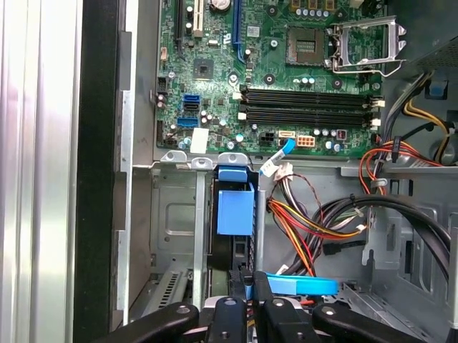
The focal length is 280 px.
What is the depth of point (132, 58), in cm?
15.3
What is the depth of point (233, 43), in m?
0.295
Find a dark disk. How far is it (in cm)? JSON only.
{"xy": [269, 78], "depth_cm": 30.3}
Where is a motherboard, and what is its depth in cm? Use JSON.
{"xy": [245, 73], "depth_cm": 30.3}
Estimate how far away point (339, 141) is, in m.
0.306
